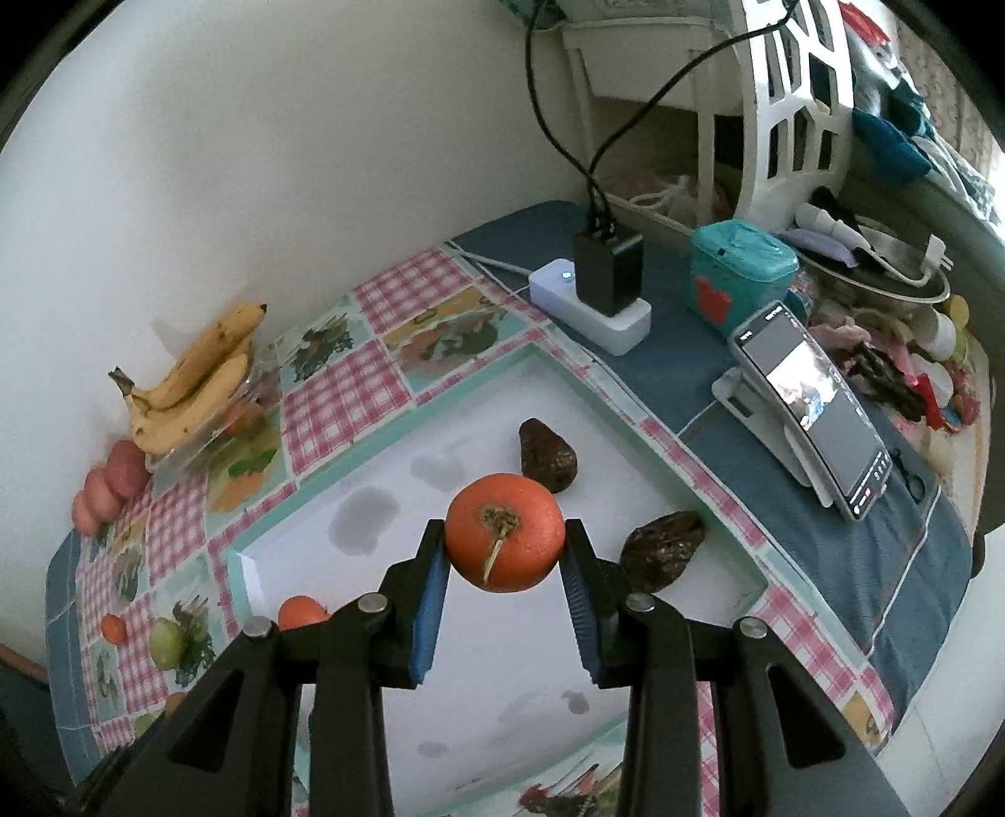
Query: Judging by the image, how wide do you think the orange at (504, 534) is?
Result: ~0.034 m
